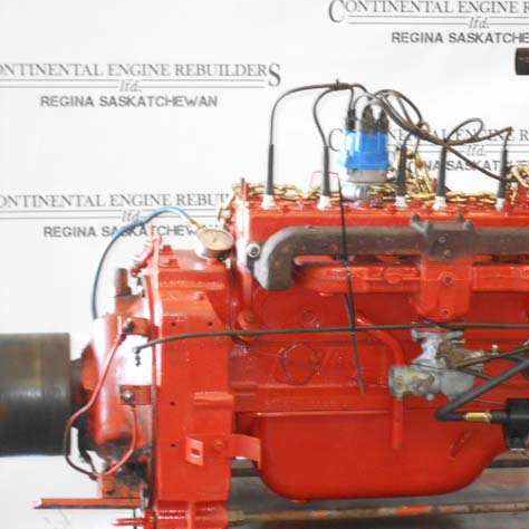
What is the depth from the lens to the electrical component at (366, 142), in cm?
286.3
